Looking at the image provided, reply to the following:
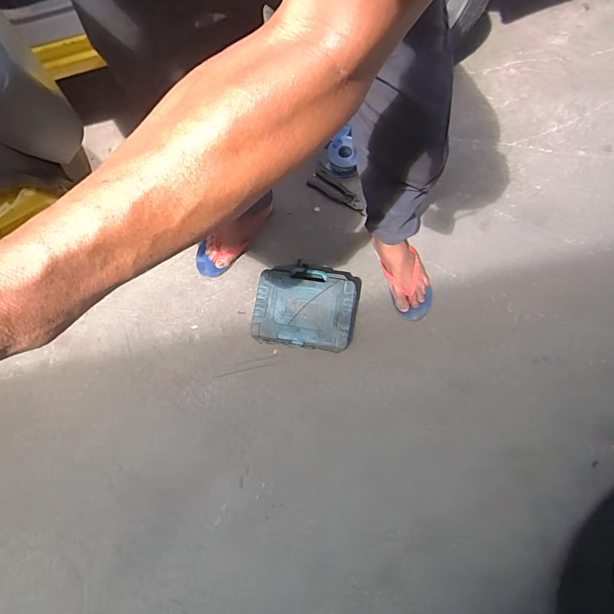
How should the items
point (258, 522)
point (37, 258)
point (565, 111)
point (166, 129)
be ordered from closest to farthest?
point (37, 258) → point (166, 129) → point (258, 522) → point (565, 111)

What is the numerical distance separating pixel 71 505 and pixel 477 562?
931 mm

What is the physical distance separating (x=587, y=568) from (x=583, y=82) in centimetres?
125.9

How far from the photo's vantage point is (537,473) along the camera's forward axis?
894mm

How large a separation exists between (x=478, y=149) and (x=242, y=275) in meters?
0.740

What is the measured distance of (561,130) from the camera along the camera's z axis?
105.8cm

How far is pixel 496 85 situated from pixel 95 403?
1448mm

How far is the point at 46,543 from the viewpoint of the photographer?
0.859m

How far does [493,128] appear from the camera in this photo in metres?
1.077

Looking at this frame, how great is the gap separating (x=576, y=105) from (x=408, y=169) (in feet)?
2.967

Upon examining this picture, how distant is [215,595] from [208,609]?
0.028 meters

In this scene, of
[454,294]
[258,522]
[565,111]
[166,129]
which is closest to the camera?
[166,129]

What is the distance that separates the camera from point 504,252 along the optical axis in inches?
39.05

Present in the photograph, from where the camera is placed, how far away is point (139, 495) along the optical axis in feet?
2.884

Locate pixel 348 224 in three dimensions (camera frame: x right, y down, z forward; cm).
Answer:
(11.7, -22.8, 104.2)

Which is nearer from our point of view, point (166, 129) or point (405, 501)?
point (166, 129)

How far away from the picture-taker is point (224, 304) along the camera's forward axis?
99.5 cm

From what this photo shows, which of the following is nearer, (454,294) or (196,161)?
(196,161)

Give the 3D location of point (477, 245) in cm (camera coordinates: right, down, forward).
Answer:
(46.2, -16.6, 101.1)

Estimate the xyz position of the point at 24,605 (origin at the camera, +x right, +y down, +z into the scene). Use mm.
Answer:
(-623, 658, 825)

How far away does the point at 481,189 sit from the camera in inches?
40.12

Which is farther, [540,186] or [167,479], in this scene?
[540,186]

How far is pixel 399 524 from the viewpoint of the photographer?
2.804ft
